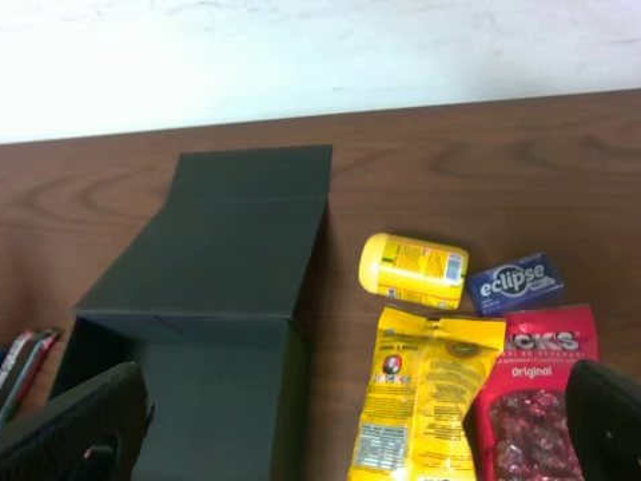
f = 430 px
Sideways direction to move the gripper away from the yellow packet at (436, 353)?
Left
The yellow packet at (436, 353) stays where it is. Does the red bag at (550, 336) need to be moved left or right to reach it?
Left
